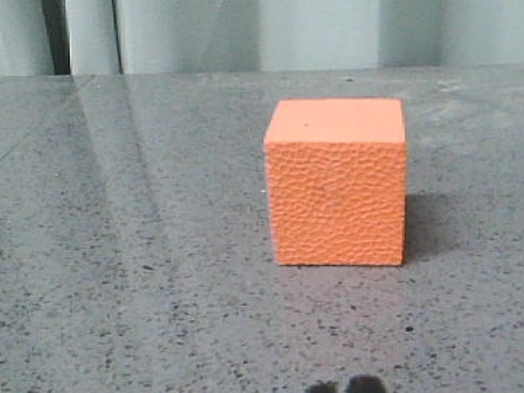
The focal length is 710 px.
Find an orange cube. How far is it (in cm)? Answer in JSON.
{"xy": [335, 150], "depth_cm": 29.9}
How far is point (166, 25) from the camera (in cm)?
63.0
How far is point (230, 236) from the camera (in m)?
0.354
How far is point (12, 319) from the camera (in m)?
0.291
